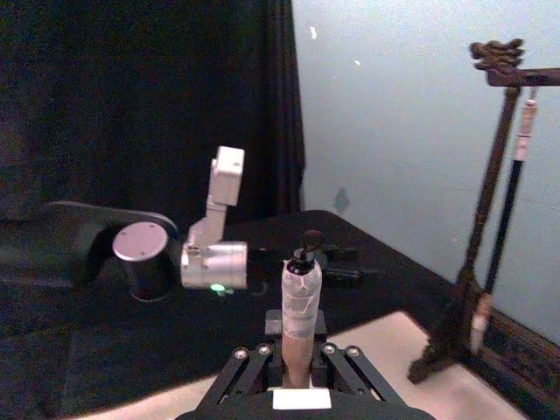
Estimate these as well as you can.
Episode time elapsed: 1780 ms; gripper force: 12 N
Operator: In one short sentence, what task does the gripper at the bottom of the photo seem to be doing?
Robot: It seems to be grasping or holding an upright item with a black tip.
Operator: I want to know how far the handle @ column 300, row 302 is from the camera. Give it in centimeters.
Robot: I'd say 12.0cm.
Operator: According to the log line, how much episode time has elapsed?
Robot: 1780 ms
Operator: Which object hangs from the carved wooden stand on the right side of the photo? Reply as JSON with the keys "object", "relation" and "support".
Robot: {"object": "brush-like rod with a dark shaft", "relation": "hanging from", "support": "carved wooden stand"}
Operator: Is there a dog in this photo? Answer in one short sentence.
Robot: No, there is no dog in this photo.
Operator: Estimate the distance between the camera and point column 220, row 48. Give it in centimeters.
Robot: Roughly 86.5cm from the viewpoint.
